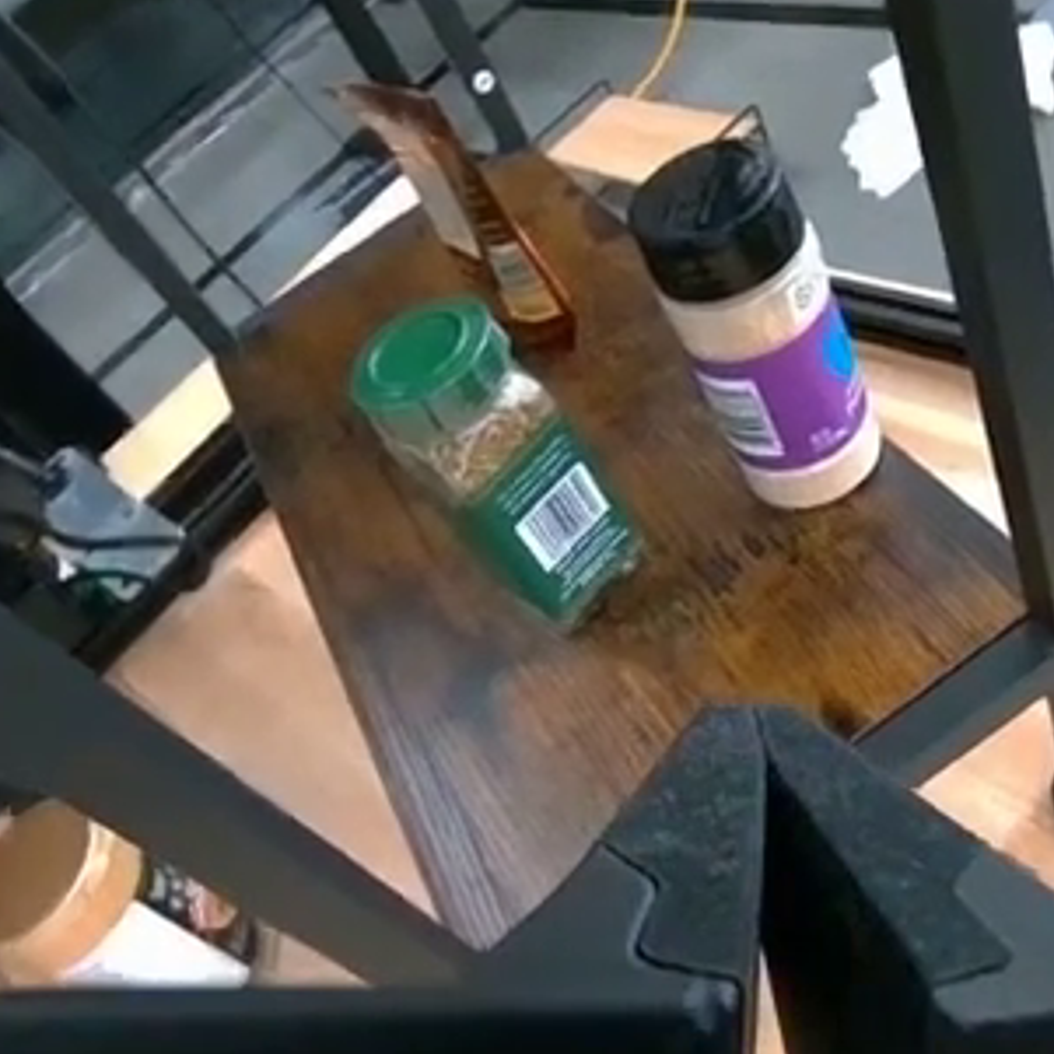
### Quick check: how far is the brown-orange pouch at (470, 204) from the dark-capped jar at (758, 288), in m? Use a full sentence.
Measured point to point, the brown-orange pouch at (470, 204) and the dark-capped jar at (758, 288) are 0.17 m apart.

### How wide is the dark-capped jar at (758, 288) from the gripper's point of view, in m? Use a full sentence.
Side to side, the width of the dark-capped jar at (758, 288) is about 0.05 m.

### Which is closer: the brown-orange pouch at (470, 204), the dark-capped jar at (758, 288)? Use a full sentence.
Of the brown-orange pouch at (470, 204) and the dark-capped jar at (758, 288), the camera is closer to the dark-capped jar.

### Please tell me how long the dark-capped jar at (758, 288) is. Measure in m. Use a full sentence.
The actual length of the dark-capped jar at (758, 288) is close to 0.12 m.

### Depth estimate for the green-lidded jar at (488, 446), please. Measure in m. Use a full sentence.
The distance from the camera to the green-lidded jar at (488, 446) is 0.33 m.

